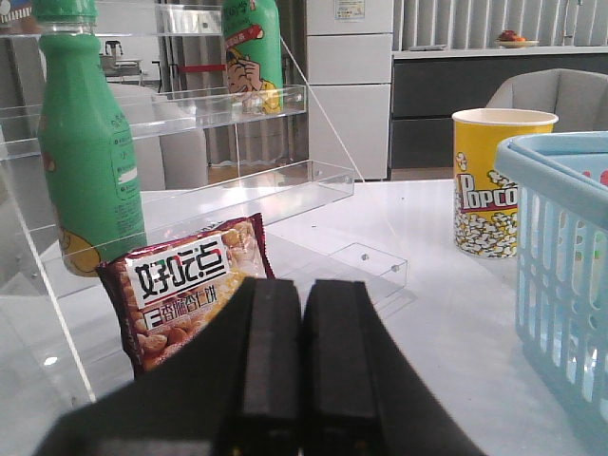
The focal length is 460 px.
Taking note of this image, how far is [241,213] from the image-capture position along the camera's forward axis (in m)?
0.425

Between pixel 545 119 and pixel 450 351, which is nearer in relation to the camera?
pixel 450 351

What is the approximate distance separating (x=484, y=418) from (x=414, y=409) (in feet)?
1.079

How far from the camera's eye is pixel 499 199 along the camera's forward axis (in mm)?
569

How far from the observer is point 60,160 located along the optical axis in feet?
1.097

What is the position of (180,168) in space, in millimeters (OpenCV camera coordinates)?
(-439, -135, 1644)

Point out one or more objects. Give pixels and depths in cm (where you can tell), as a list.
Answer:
- maroon snack packet (185,286): 35.3 cm
- basket (560,267): 34.0 cm
- green bottle (86,161): 33.7 cm
- popcorn cup (494,181)

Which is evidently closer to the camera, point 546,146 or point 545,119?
point 546,146

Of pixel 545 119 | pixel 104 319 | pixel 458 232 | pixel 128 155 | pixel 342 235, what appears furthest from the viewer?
pixel 342 235

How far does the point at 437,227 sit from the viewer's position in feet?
2.312

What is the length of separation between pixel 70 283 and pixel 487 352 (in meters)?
0.357

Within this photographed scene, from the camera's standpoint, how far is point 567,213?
0.306m

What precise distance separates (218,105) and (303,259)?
0.236 meters

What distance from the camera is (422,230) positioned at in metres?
0.699

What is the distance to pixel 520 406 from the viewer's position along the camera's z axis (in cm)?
36.1

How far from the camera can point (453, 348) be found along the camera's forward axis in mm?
431

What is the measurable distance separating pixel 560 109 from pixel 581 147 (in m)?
1.369

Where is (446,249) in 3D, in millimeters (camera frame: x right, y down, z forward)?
(192, 57, 631)
